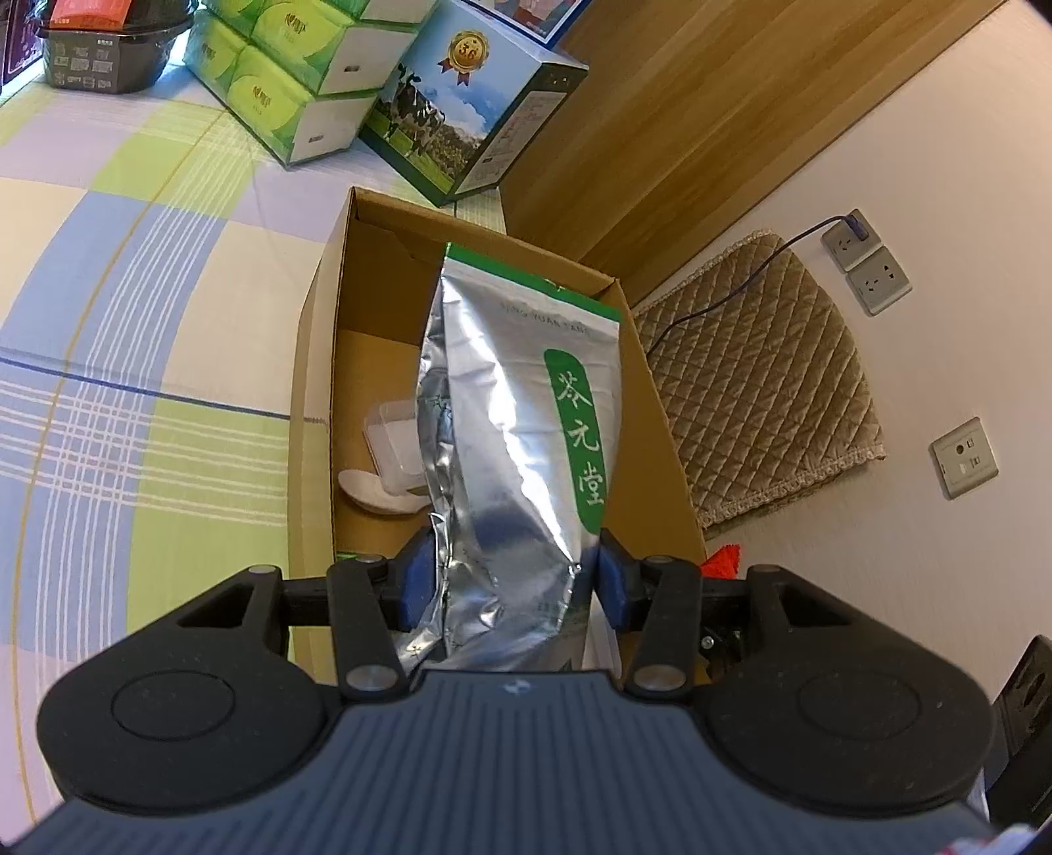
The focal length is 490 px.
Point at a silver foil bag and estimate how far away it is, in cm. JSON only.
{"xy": [520, 360], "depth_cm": 14.5}
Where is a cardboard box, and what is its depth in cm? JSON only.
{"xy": [473, 90], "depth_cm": 39.5}
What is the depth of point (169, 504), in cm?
23.2
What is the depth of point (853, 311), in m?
0.608
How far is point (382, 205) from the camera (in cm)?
26.1
